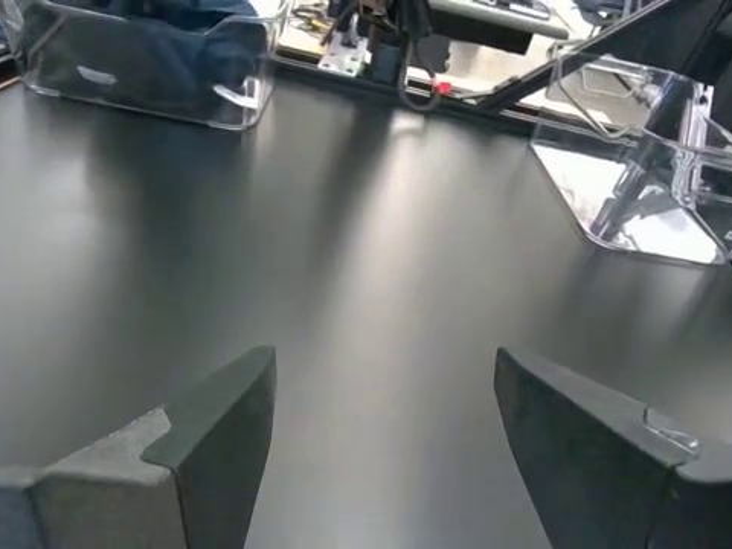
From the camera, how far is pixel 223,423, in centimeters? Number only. 7.3
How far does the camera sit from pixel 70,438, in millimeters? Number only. 228
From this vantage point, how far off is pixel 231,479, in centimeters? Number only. 7.6
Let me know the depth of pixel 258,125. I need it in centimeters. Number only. 53.8
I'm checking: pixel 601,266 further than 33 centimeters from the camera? Yes
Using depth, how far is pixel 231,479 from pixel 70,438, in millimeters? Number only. 200
